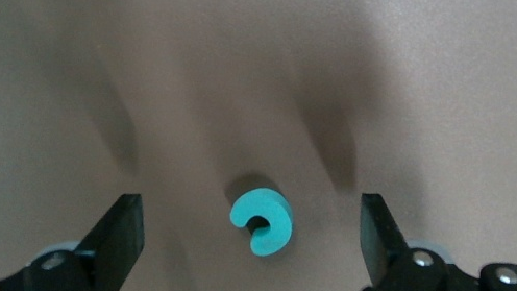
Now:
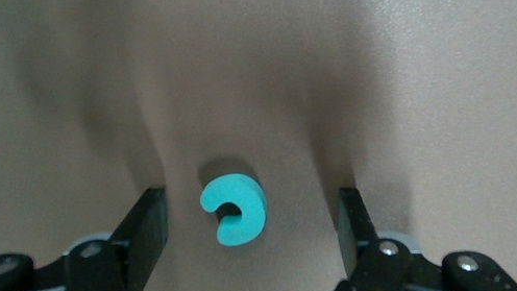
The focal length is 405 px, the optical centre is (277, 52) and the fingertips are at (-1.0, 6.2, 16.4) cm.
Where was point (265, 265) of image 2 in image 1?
[301, 267]
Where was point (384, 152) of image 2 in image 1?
[392, 146]
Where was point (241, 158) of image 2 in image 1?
[260, 172]
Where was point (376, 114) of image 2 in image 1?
[378, 110]
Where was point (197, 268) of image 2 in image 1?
[237, 281]
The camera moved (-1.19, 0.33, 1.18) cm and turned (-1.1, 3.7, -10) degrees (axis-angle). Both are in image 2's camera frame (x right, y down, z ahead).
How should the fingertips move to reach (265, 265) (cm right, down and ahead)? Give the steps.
In image 1: (301, 267)
Lens distortion: small
With the camera's turn undone = (301, 267) rotated by (1.1, -3.7, 10) degrees = (238, 256)
Disparity in x = 238 - 265 = -27 px
Pixels from centre = 238 - 277 = -39 px
Depth = (focal length * move right - pixels from centre * move ahead) / disparity = (405 * (-1.19) - (-39) * 1.18) / (-27) = (-481.95 - (-46.02)) / (-27) = -435.93 / (-27) = 16.1 cm
Right of the camera = (x - centre x) * depth / focal length = (265 - 277) * 16.1 / 405 = -0.5 cm
Down from the camera = (y - centre y) * depth / focal length = (265 - 52) * 16.1 / 405 = 8.5 cm
Offset = (right, down, depth) - fingertips = (-0.5, 8.5, 16.1) - (-1.0, 6.2, 16.4) = (0.5, 2.3, -0.3) cm
Between the fingers? no
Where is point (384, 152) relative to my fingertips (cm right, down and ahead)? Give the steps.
In image 1: (392, 146)
Lens distortion: small
With the camera's turn undone = (392, 146) rotated by (1.1, -3.7, 10) degrees = (347, 152)
Disparity in x = 347 - 384 = -37 px
Pixels from centre = 347 - 277 = 70 px
Depth = (focal length * move right - pixels from centre * move ahead) / disparity = (405 * (-1.19) - 70 * 1.18) / (-37) = (-481.95 - 82.6) / (-37) = -564.55 / (-37) = 15.3 cm
Right of the camera = (x - centre x) * depth / focal length = (384 - 277) * 15.3 / 405 = 4.0 cm
Down from the camera = (y - centre y) * depth / focal length = (152 - 52) * 15.3 / 405 = 3.8 cm
Offset = (right, down, depth) - fingertips = (4.0, 3.8, 15.3) - (-1.0, 6.2, 16.4) = (5.0, -2.4, -1.1) cm
Between the fingers? no
